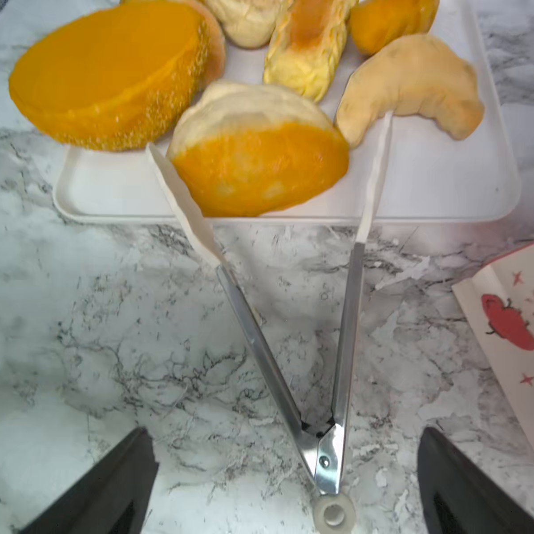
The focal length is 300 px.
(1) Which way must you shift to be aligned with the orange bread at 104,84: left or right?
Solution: left
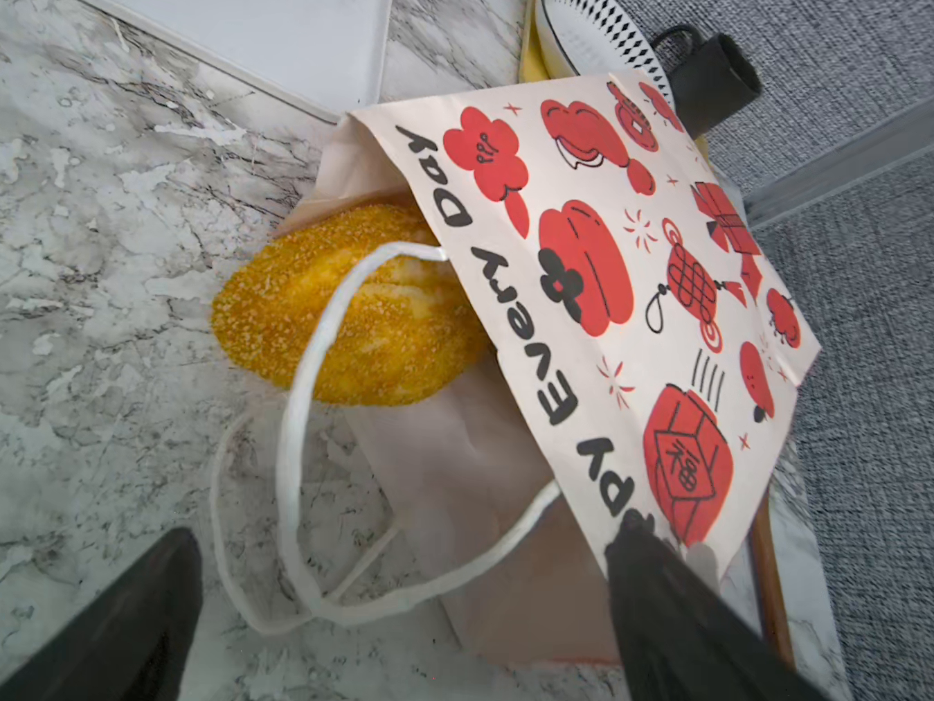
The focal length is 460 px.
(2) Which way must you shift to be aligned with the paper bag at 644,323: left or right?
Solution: right
